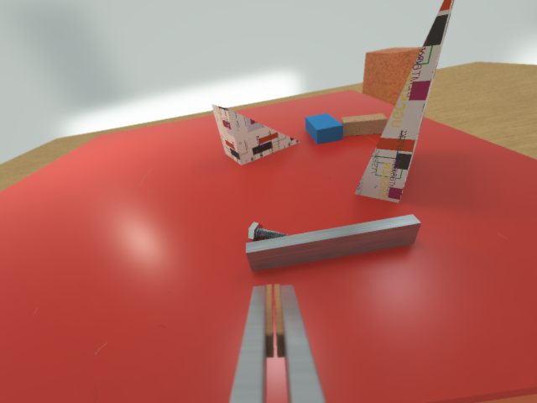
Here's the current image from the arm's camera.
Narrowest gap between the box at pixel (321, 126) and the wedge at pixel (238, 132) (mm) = 23
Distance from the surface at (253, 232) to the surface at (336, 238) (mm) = 71
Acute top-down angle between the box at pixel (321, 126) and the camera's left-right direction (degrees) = 84
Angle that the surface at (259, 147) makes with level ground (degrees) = 90
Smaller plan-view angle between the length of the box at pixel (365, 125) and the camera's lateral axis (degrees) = 11
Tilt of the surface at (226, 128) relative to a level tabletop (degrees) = 90
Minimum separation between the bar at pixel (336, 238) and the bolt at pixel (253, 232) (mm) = 6
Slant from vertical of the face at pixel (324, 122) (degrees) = 90
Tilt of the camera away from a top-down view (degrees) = 54
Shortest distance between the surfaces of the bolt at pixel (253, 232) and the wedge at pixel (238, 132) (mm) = 156
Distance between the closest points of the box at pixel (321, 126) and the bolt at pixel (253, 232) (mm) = 213
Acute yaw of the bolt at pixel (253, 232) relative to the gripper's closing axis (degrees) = 28
